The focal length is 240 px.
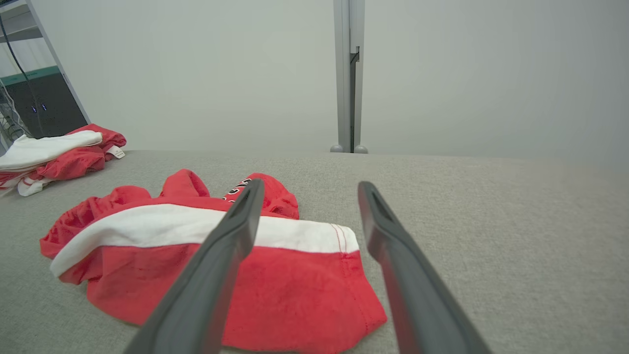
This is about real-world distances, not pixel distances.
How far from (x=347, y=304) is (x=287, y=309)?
0.040 metres

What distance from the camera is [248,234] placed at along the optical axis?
0.084 metres

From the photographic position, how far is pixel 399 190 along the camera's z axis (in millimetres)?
299

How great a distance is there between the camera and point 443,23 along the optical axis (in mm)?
501

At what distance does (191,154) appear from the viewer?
1.545 feet

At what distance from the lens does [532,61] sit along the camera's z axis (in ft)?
1.611

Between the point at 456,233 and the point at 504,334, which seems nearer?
the point at 504,334

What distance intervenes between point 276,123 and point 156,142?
1.669 ft

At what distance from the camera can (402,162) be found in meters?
0.368

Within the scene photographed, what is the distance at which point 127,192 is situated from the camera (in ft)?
0.743

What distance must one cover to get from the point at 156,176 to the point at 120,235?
0.859 ft

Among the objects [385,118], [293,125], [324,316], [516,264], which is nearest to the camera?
[324,316]

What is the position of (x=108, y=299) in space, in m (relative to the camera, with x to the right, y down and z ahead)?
(-0.146, 0.089, 0.163)

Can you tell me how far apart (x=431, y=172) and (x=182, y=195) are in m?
0.313

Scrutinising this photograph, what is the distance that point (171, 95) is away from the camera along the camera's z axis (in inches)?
30.08

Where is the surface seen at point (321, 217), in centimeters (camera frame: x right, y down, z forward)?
(0.8, 4.7, 26.5)

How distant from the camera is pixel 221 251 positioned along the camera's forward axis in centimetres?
7.2

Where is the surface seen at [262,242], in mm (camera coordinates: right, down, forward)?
(-38, 51, 178)

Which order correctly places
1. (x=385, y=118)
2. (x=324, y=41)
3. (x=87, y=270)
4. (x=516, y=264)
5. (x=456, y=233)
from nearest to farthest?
(x=87, y=270) < (x=516, y=264) < (x=456, y=233) < (x=324, y=41) < (x=385, y=118)

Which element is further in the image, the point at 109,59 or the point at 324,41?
the point at 109,59

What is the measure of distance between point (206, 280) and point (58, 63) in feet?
3.978

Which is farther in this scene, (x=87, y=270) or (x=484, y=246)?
(x=484, y=246)

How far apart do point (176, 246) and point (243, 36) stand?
620mm
